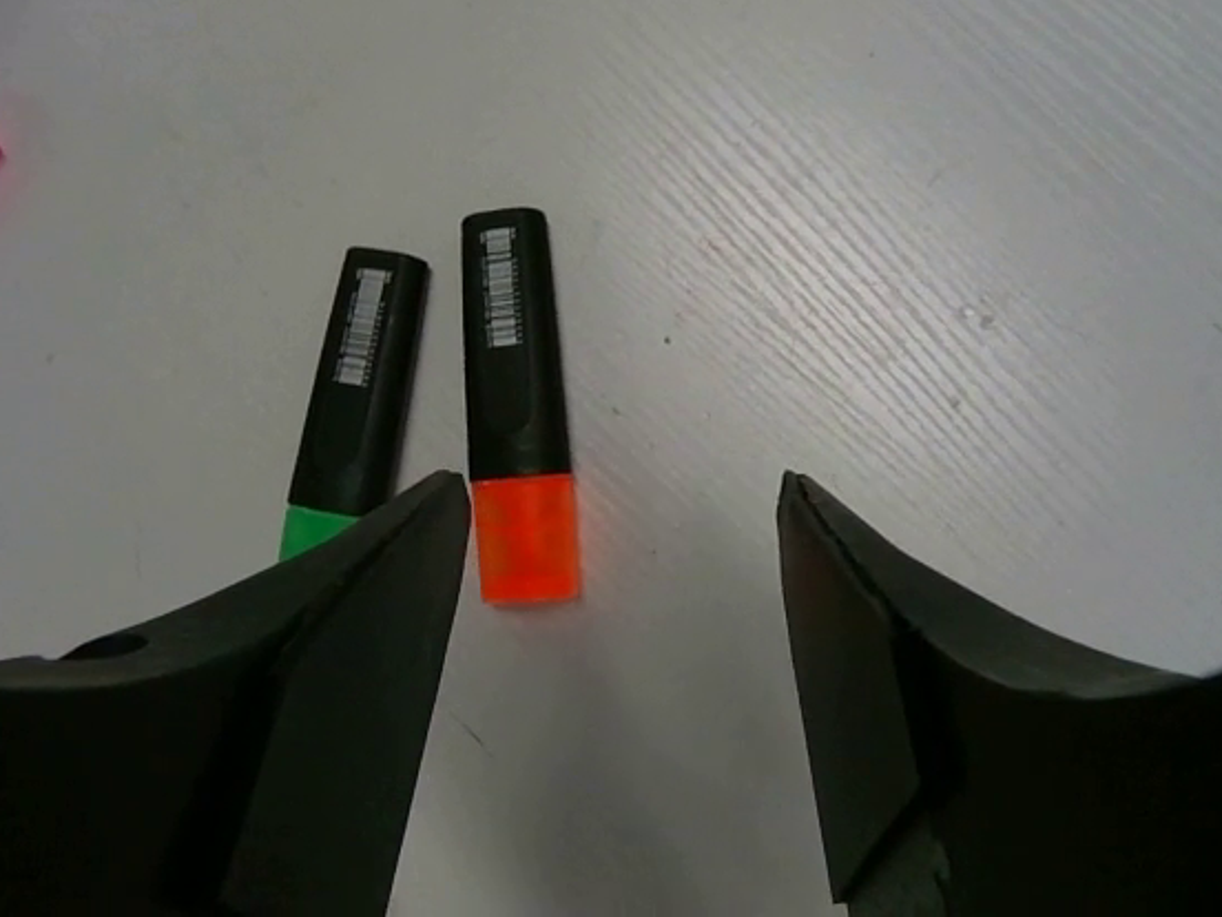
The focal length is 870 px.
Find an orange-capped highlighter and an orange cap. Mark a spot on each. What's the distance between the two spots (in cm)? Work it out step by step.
Orange-capped highlighter: at (516, 424), depth ~ 22.6 cm
Orange cap: at (527, 517), depth ~ 22.4 cm
Offset across the image ~ 2.4 cm
Depth offset = 22.6 - 22.4 = 0.2 cm
Straight-line distance = sqrt(offset across the image**2 + depth offset**2) = sqrt(2.4**2 + 0.2**2) = 2.4 cm
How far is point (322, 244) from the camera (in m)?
0.25
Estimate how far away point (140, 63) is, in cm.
26.5
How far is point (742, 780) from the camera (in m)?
0.23
